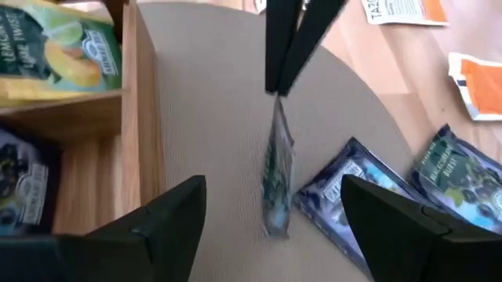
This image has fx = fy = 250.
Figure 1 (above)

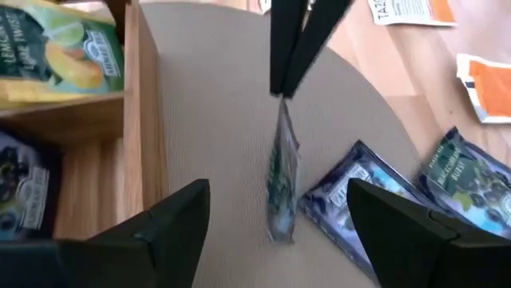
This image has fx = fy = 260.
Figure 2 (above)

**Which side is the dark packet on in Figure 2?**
Right

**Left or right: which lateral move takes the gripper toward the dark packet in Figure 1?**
Right

